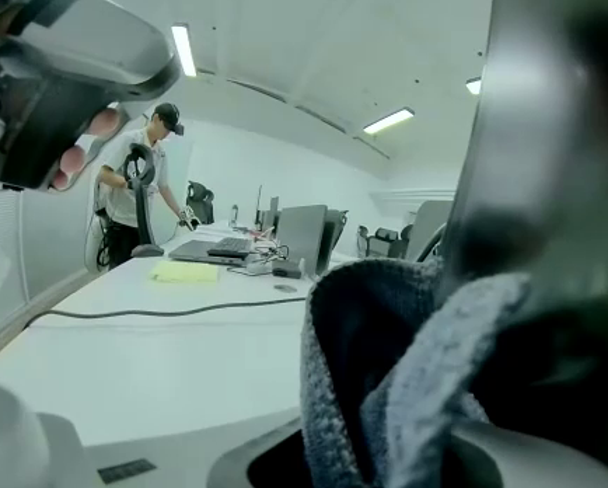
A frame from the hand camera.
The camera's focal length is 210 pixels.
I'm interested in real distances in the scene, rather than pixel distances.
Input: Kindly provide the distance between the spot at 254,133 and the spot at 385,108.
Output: ~256.4 cm
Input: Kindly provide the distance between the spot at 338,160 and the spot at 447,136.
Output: ~239.5 cm
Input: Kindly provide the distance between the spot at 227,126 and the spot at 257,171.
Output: ~108.5 cm
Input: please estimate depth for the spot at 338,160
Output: ~492.6 cm
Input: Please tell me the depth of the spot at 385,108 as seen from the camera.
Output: ~360.6 cm
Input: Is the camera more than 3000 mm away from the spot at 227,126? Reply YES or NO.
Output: YES
